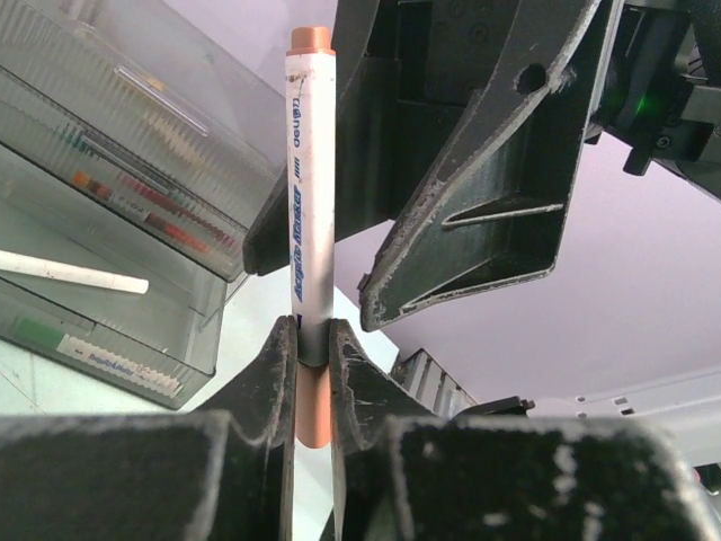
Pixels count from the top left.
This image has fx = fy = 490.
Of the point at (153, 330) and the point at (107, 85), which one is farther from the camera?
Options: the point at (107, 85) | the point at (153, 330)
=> the point at (153, 330)
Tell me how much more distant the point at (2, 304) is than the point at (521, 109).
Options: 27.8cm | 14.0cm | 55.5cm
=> 14.0cm
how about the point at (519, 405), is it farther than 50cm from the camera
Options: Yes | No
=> No
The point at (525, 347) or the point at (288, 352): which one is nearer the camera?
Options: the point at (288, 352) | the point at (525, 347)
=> the point at (288, 352)
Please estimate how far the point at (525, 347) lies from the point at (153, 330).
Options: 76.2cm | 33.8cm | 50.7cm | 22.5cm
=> 50.7cm
